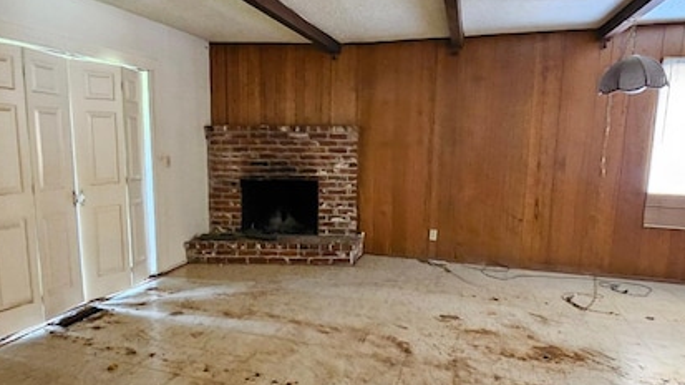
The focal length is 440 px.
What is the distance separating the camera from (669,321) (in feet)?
11.3

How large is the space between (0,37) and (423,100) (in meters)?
3.72

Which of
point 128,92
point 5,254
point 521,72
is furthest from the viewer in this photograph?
point 521,72

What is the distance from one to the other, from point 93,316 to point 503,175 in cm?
403

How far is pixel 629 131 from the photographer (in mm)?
4328

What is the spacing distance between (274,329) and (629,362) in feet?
7.44

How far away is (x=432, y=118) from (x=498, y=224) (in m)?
1.34

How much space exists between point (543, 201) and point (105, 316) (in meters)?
4.20

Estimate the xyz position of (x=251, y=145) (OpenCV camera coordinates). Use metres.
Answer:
(-1.05, -0.54, 4.98)

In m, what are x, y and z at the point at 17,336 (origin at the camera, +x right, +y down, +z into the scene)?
(-2.20, 0.97, 2.86)

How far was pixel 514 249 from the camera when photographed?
475 cm

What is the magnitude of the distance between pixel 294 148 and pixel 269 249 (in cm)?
118

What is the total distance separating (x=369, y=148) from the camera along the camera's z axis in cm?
504

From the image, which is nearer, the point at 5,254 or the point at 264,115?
the point at 5,254

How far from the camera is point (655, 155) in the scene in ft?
14.0

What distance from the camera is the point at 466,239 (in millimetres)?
4877

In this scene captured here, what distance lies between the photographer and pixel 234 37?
470 cm

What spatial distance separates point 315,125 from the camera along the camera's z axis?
5030 mm

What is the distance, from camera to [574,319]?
3426 mm

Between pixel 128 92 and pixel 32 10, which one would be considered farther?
pixel 128 92

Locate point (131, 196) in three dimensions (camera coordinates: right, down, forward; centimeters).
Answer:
(-194, 4, 394)

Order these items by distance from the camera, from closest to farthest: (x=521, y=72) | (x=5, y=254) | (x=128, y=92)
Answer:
(x=5, y=254), (x=128, y=92), (x=521, y=72)

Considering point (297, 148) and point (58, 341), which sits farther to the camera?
point (297, 148)
